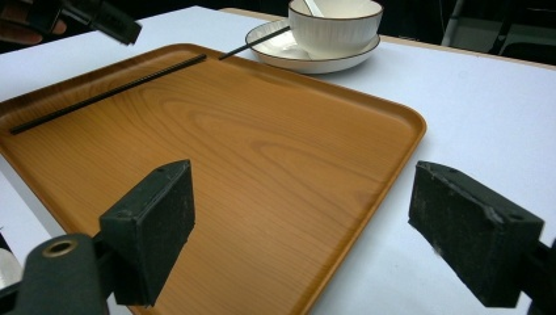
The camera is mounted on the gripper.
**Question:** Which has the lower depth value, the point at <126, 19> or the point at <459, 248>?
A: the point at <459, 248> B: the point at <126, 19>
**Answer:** A: the point at <459, 248>

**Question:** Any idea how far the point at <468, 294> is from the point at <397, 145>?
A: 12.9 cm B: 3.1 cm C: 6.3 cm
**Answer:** A: 12.9 cm

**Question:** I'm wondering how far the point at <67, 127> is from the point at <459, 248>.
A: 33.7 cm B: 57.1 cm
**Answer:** A: 33.7 cm

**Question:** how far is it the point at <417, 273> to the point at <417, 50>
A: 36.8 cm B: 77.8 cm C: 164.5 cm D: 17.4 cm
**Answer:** A: 36.8 cm

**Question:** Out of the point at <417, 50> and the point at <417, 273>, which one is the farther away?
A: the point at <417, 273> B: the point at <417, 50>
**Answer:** B: the point at <417, 50>

